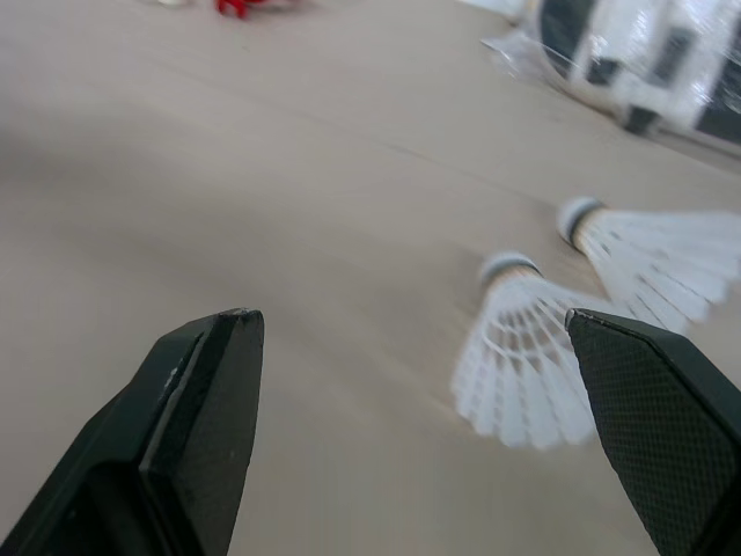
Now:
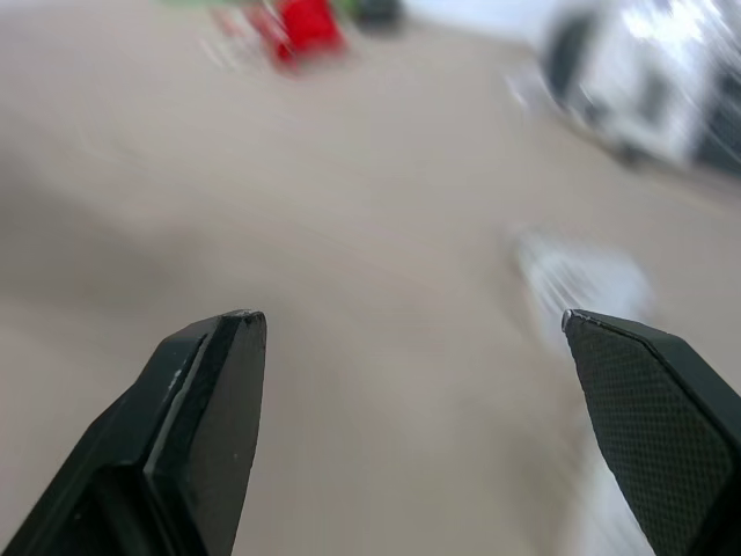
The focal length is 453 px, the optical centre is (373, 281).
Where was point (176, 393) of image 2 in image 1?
on the gripper
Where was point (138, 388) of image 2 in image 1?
on the gripper
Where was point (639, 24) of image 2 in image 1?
out of view
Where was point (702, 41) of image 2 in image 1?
out of view
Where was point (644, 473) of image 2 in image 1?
on the gripper
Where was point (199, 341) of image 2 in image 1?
on the gripper
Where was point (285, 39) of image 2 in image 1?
out of view
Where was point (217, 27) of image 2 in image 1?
out of view
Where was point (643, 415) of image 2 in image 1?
on the gripper
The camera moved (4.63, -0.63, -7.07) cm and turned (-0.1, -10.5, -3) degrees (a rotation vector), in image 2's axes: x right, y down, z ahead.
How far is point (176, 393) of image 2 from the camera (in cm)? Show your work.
Match in image 1: it moves with the camera, so can't triangulate
Depth ≈ 6.3 cm
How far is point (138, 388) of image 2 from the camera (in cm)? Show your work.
Match in image 1: it moves with the camera, so can't triangulate
Depth ≈ 6.3 cm
